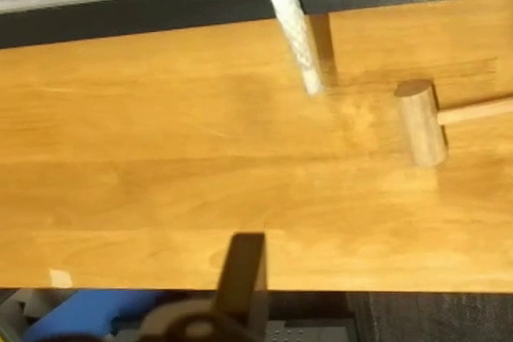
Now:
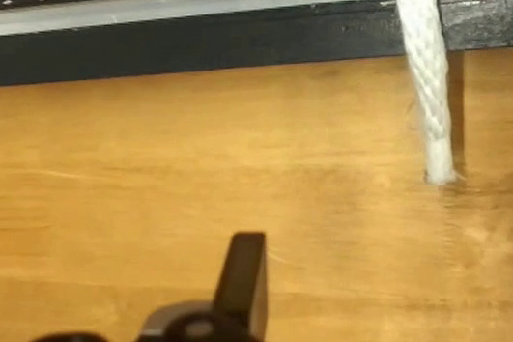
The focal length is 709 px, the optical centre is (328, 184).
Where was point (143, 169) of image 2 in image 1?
[117, 83]
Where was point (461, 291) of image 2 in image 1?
[343, 146]
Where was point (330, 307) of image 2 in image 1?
[261, 163]
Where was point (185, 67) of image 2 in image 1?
[136, 31]
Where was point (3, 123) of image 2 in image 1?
[6, 56]
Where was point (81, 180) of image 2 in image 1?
[73, 93]
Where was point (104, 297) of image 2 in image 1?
[107, 168]
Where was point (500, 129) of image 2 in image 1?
[356, 43]
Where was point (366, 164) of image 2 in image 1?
[271, 71]
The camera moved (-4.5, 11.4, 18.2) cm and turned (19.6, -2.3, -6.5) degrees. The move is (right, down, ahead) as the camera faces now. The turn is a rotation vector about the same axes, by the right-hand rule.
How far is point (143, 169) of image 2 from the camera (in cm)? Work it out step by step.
In image 1: (117, 83)
Lens distortion: small
Without the rotation = (117, 83) rotated by (-19.6, 2.3, 6.5) degrees = (146, 306)
Shift in y = 306 - 169 = 137 px
Pixels from centre = 306 - 184 = 122 px
Depth = (focal length * move down - pixels from centre * move ahead) / shift = (709 * 11.4 - 122 * 18.2) / 137 = (8082.6 - 2220.4) / 137 = 5862.2 / 137 = 42.8 cm
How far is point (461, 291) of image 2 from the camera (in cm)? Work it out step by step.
In image 1: (343, 146)
Lens distortion: small
Without the rotation = (343, 146) rotated by (-19.6, 2.3, 6.5) degrees = (363, 398)
Shift in y = 398 - 291 = 107 px
Pixels from centre = 398 - 184 = 214 px
Depth = (focal length * move down - pixels from centre * move ahead) / shift = (709 * 11.4 - 214 * 18.2) / 107 = (8082.6 - 3894.8) / 107 = 4187.8 / 107 = 39.1 cm
